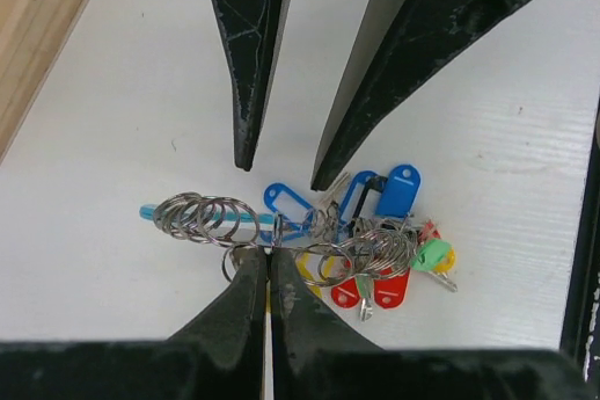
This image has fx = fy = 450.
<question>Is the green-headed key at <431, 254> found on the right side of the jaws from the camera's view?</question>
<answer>yes</answer>
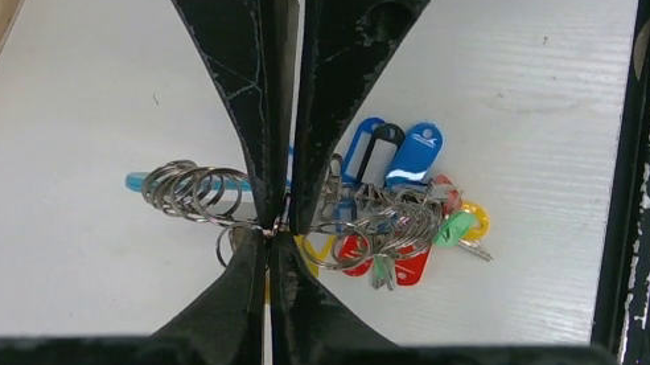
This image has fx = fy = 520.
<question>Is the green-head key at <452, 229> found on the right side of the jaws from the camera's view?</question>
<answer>yes</answer>
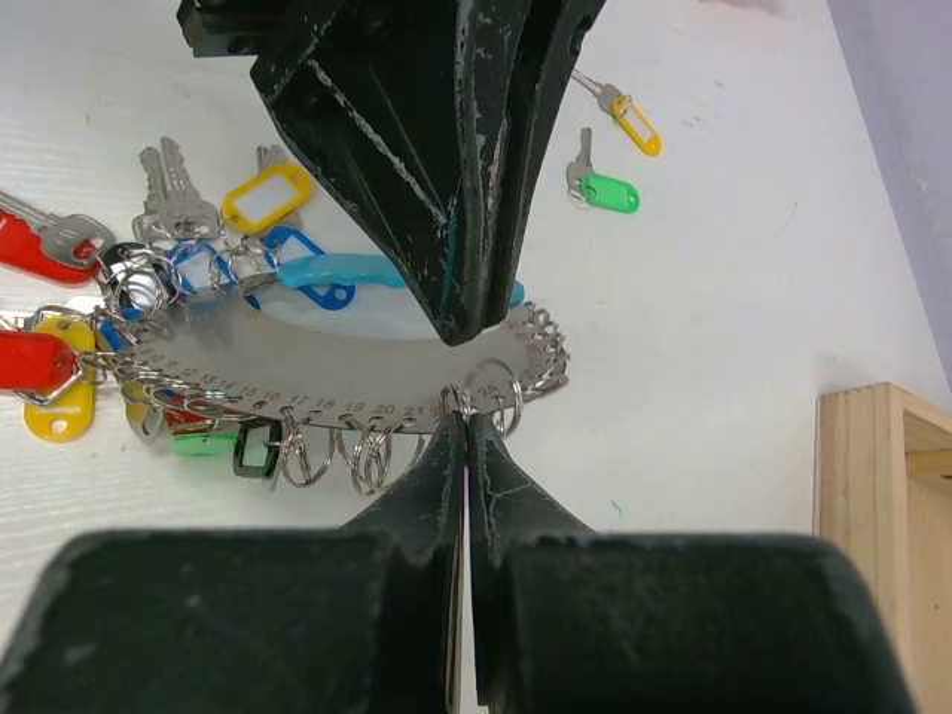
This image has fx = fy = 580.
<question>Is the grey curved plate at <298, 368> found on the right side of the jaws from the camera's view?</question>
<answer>no</answer>
